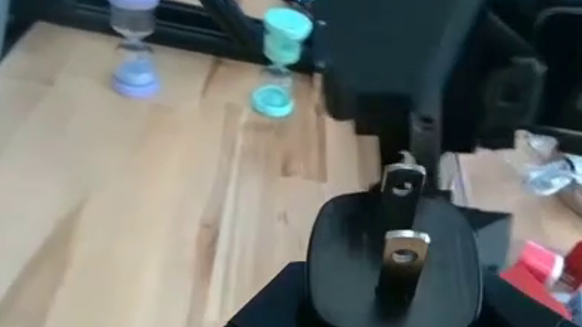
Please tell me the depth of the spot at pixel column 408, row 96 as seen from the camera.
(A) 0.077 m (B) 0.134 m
A
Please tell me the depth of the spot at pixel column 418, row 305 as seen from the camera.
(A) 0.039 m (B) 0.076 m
B
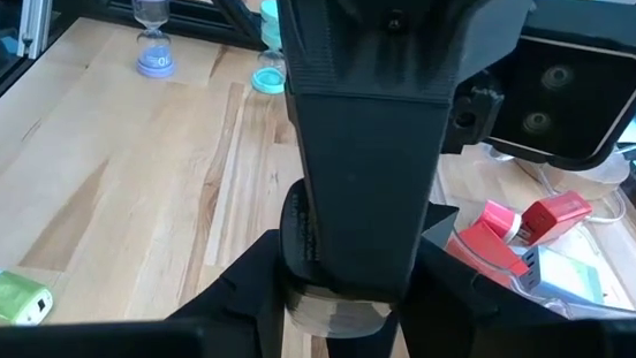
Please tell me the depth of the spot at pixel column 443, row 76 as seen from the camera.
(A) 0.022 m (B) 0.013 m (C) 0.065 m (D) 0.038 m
C
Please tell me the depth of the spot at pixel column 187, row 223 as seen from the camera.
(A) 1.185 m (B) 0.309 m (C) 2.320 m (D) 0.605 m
B
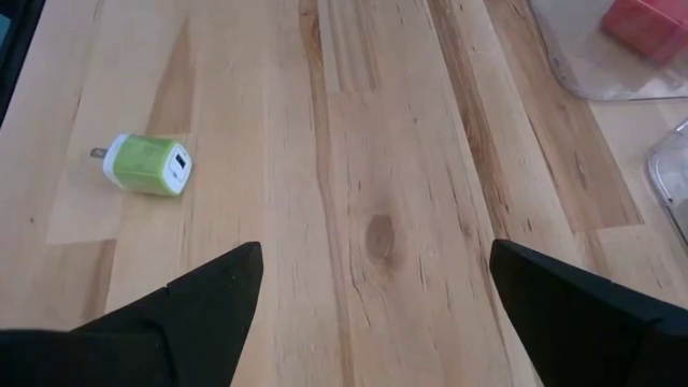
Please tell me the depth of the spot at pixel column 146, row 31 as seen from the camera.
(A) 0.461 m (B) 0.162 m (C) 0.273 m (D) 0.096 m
C
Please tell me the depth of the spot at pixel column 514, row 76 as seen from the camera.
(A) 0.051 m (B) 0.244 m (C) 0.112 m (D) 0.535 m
B
